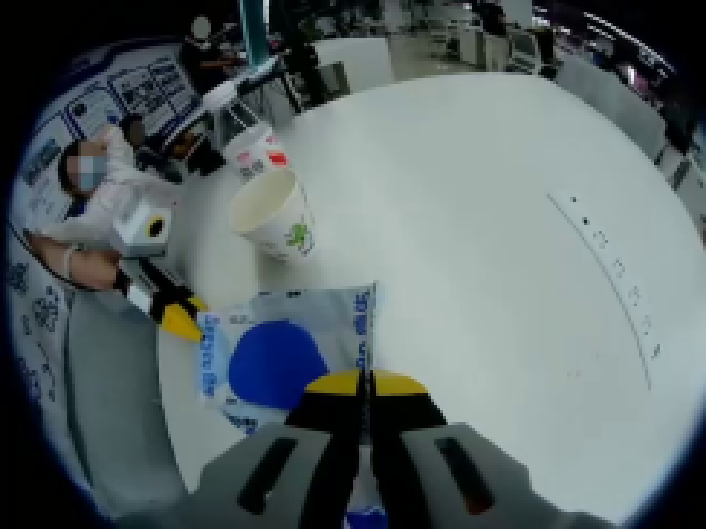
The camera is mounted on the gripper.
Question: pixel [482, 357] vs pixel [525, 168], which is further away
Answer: pixel [525, 168]

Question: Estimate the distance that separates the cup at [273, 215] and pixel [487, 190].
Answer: about 22.2 centimeters

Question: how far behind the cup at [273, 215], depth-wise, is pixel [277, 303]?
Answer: about 4.3 centimeters

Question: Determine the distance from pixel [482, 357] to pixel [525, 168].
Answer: about 24.8 centimeters

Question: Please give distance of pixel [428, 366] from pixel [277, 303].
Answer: about 14.2 centimeters

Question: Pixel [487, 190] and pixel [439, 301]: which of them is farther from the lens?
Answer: pixel [487, 190]

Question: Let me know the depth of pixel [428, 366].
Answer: about 16.2 centimeters

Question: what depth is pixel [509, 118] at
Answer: about 29.2 centimeters

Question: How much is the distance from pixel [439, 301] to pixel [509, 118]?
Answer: about 37.2 centimeters

